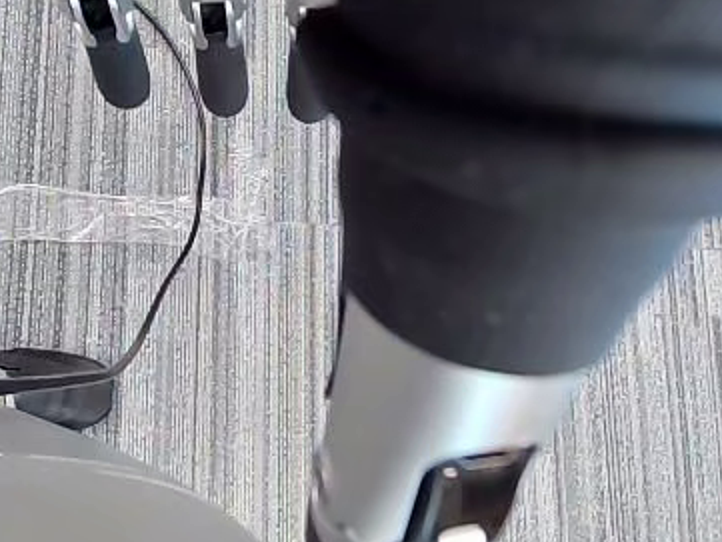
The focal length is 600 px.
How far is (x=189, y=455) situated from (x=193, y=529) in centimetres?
48.2

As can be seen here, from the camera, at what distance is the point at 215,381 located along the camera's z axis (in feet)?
1.991

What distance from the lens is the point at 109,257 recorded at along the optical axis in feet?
1.861

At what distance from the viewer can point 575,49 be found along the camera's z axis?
47mm

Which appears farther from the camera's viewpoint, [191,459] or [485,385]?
[191,459]

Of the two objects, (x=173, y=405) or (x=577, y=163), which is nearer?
(x=577, y=163)

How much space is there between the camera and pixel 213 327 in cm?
60.8

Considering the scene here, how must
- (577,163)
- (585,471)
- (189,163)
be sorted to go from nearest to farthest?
(577,163) → (189,163) → (585,471)

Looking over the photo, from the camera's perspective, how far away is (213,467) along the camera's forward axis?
60.3cm

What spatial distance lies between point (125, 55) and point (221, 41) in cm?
3.0

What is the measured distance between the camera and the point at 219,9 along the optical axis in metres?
0.159

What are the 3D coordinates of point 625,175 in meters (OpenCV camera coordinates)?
(0.021, -0.008, 0.051)

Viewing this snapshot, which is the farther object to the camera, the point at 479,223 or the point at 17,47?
the point at 17,47

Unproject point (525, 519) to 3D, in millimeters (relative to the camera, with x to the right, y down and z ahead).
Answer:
(183, 279, 750)

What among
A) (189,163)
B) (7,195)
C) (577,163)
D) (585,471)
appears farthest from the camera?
(585,471)

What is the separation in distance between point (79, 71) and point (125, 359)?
288 mm

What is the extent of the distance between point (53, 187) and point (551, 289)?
23.01 inches

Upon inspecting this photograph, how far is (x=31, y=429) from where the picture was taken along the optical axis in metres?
0.242

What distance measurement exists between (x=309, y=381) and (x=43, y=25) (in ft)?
1.475

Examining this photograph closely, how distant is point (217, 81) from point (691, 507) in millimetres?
876

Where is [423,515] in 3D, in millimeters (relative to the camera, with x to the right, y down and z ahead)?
(8, 34, 90)

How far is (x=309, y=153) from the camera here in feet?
2.165

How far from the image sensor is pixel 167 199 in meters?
0.593
